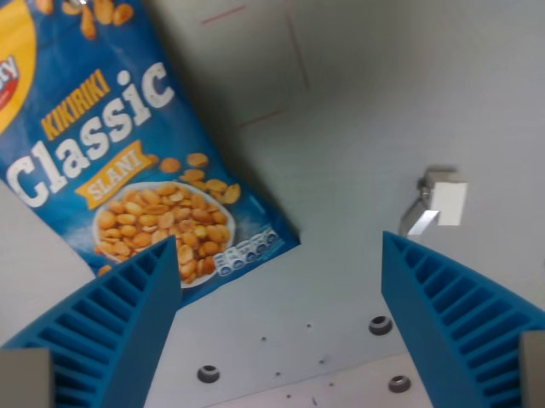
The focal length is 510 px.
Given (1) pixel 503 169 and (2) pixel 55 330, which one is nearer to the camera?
(2) pixel 55 330

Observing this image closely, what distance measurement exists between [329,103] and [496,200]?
0.446ft

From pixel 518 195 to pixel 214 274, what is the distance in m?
0.215

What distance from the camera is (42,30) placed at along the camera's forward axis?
0.907ft

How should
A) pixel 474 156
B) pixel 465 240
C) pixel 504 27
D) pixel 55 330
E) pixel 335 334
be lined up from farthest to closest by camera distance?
1. pixel 335 334
2. pixel 465 240
3. pixel 474 156
4. pixel 504 27
5. pixel 55 330

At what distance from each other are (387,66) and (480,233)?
0.458 feet

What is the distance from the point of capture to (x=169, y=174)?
30.4 centimetres

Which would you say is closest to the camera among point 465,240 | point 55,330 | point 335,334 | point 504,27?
point 55,330

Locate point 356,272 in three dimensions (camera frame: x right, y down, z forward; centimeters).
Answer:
(6.0, 4.7, 38.0)

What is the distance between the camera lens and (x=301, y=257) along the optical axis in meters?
0.374

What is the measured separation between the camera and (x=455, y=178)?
34.1 cm

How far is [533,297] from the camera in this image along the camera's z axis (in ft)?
1.290

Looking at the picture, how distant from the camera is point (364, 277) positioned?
383 millimetres

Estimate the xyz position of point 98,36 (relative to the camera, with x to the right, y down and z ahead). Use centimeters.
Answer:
(-9.3, -9.2, 27.4)

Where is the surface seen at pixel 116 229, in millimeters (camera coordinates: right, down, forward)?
(-100, 12, 326)

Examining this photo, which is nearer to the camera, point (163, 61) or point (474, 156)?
point (163, 61)

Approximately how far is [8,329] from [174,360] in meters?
0.129

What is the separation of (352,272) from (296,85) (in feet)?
0.472

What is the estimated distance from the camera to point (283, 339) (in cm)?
40.3

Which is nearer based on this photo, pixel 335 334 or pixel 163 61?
pixel 163 61

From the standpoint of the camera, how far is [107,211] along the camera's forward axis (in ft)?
1.046

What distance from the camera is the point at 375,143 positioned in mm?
340

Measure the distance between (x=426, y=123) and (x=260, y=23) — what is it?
0.404 feet
